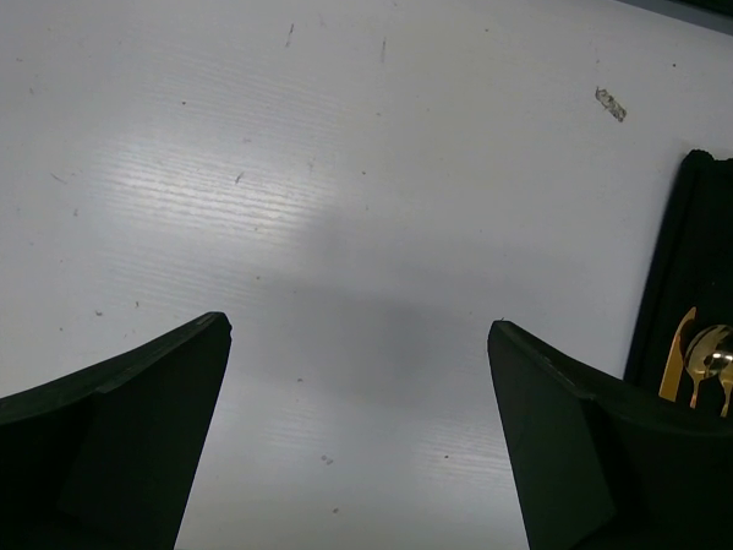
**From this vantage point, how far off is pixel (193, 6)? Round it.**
32 centimeters

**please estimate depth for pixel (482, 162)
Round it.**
35 centimeters

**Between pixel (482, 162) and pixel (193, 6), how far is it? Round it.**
22 centimeters

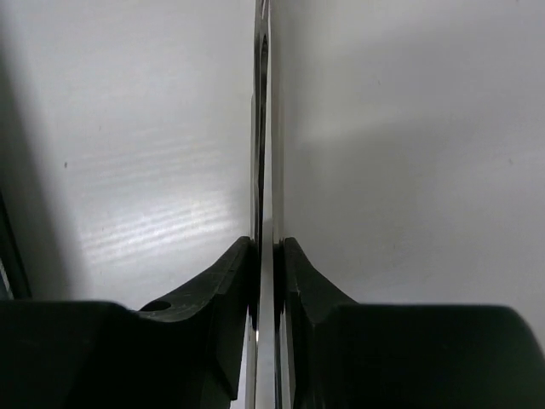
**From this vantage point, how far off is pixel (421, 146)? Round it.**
15 centimeters

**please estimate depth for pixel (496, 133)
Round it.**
15 centimeters

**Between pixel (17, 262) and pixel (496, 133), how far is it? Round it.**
22 centimeters

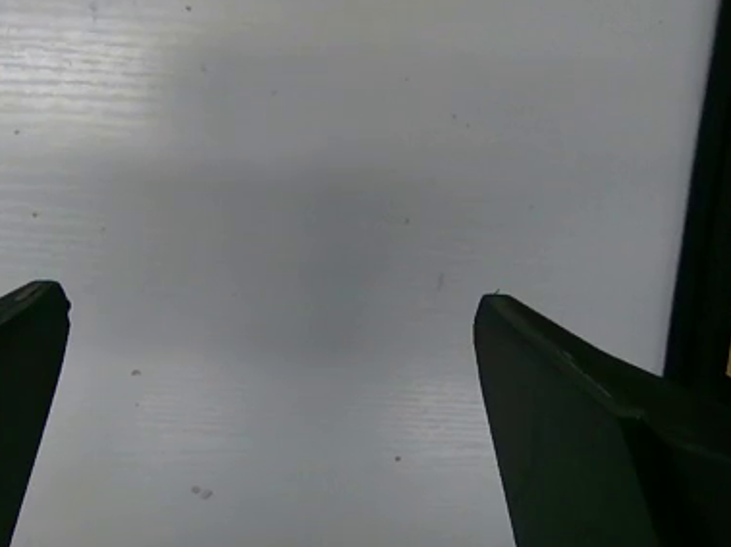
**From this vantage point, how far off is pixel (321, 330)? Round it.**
34 centimeters

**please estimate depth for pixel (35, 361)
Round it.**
13 centimeters

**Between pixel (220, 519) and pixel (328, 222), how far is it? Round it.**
14 centimeters

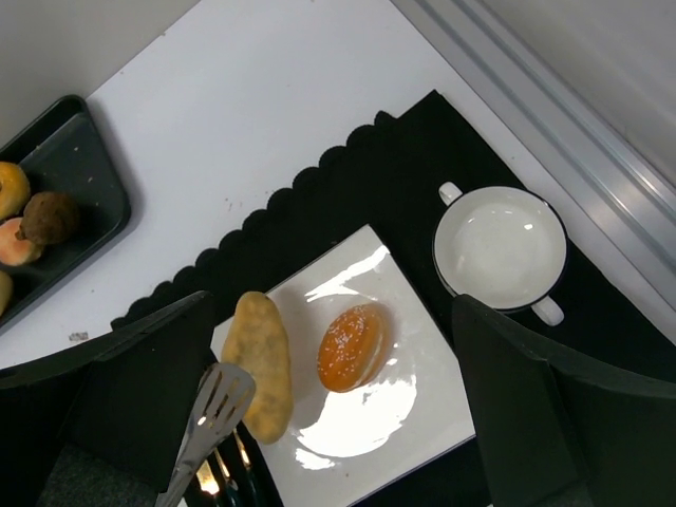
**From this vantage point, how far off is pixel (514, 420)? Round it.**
9 centimeters

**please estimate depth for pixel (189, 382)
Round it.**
13 centimeters

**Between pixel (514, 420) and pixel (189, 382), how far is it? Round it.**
9 centimeters

